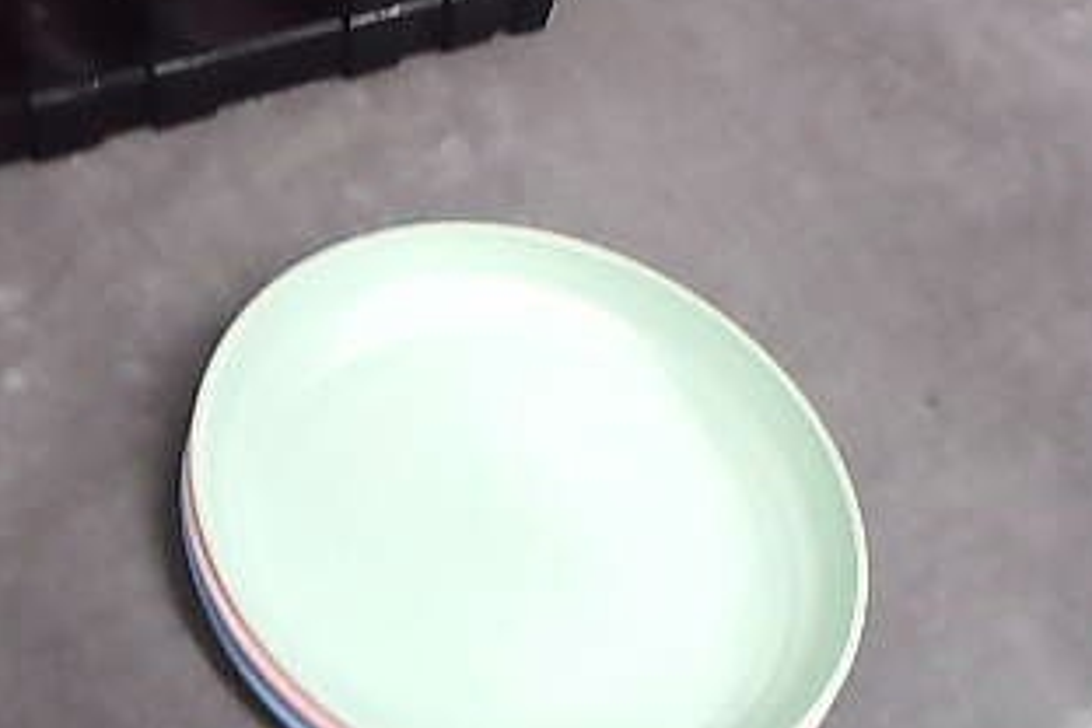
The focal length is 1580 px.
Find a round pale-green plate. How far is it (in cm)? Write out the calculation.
Pixel: (530, 519)
Opposite edges: (213, 358), (845, 674)
Span in pixels = √((845 − 213)² + (674 − 358)²) = 707 px
Actual span ≈ 20.6 cm
Distance = focal length × actual span / span in pixels = 1580 × 20.6 / 707 = 46.0 cm
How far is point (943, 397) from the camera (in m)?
0.594
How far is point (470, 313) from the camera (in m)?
0.514
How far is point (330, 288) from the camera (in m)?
0.483
